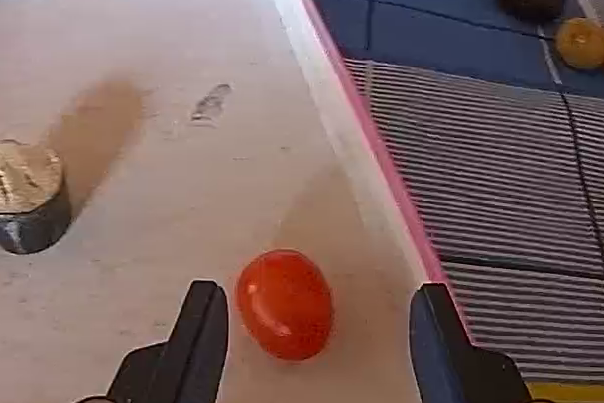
(1) To group a napkin with the pink-edged white tray at (x=169, y=53), which side of the photo, right or left, should it be placed on?
1: right
2: left
Solution: 2: left
(2) If the camera pans steadily, which direction, right or left, keeps the pink-edged white tray at (x=169, y=53) in view the longest?
1: left
2: right
Solution: 1: left
